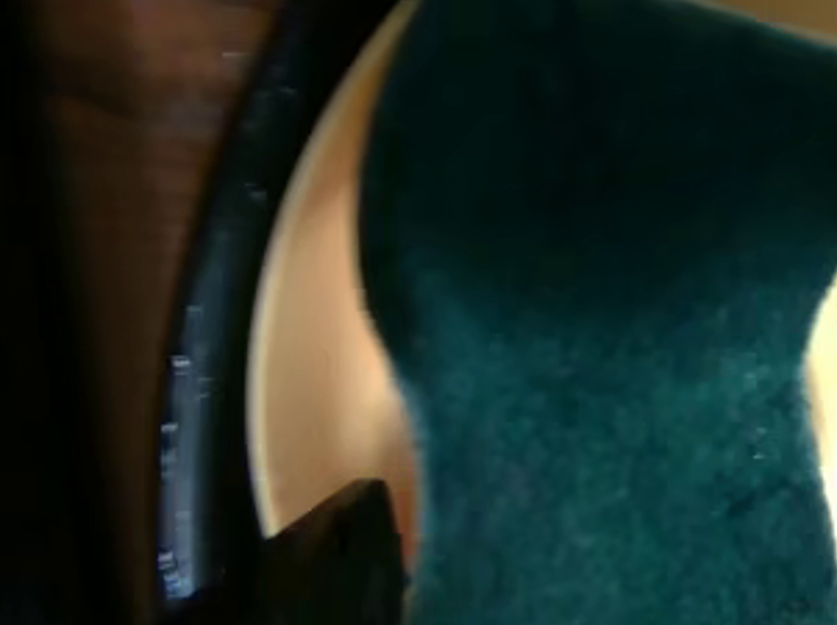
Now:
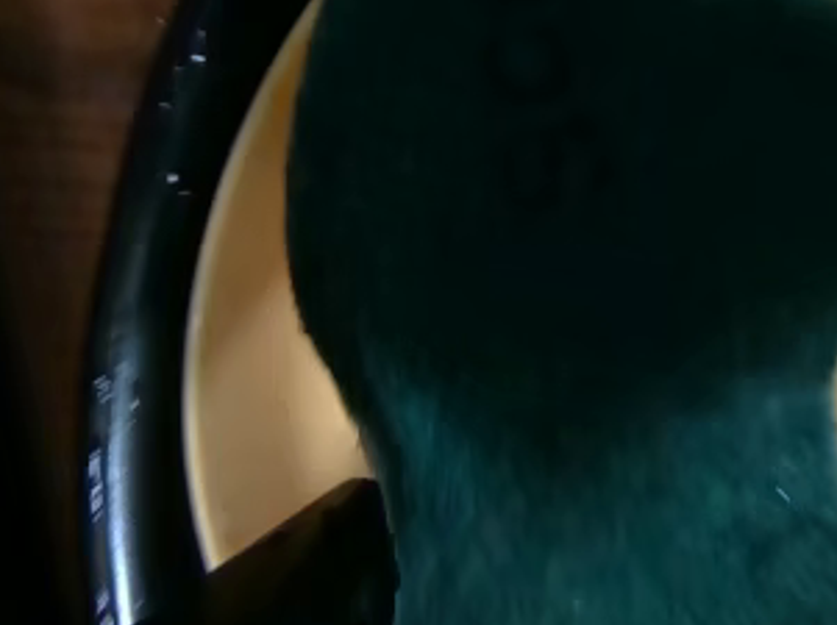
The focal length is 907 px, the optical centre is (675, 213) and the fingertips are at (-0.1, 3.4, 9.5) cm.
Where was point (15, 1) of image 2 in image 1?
[106, 35]
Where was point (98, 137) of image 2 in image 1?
[172, 153]
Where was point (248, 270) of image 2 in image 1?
[310, 265]
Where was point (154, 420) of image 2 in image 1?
[222, 395]
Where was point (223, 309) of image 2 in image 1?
[282, 306]
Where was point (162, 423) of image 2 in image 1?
[228, 398]
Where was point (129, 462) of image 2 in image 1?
[199, 429]
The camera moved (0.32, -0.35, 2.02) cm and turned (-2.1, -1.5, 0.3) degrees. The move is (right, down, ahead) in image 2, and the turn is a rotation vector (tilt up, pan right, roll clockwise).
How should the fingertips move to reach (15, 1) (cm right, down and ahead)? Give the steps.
In image 1: (106, 35)
Lens distortion: small
Without the rotation = (106, 35) rotated by (2.1, 1.5, -0.3) degrees = (133, 6)
Disparity in x = 133 − 15 = 118 px
Pixels from centre = 133 − 675 = -542 px
Depth = (focal length × move right − pixels from centre × move ahead) ÷ disparity = (907 × 0.32 − (-542) × 2.02) ÷ 118 = (290.24 − (-1094.84)) ÷ 118 = 1385.08 ÷ 118 = 11.7 cm
Right of the camera = (x − centre x) × depth ÷ focal length = (15 − 675) × 11.7 ÷ 907 = -8.5 cm
Down from the camera = (y − centre y) × depth ÷ focal length = (1 − 213) × 11.7 ÷ 907 = -2.7 cm
Offset = (right, down, depth) − fingertips = (-8.5, -2.7, 11.7) − (-0.1, 3.4, 9.5) = (-8.4, -6.1, 2.2) cm
Between the fingers? no
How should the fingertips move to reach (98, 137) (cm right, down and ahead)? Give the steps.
In image 1: (172, 153)
Lens distortion: small
Without the rotation = (172, 153) rotated by (2.1, 1.5, -0.3) degrees = (201, 123)
Disparity in x = 201 − 98 = 103 px
Pixels from centre = 201 − 675 = -474 px
Depth = (focal length × move right − pixels from centre × move ahead) ÷ disparity = (907 × 0.32 − (-474) × 2.02) ÷ 103 = (290.24 − (-957.48)) ÷ 103 = 1247.72 ÷ 103 = 12.1 cm
Right of the camera = (x − centre x) × depth ÷ focal length = (98 − 675) × 12.1 ÷ 907 = -7.7 cm
Down from the camera = (y − centre y) × depth ÷ focal length = (137 − 213) × 12.1 ÷ 907 = -1.0 cm
Offset = (right, down, depth) − fingertips = (-7.7, -1.0, 12.1) − (-0.1, 3.4, 9.5) = (-7.6, -4.4, 2.6) cm
Between the fingers? no
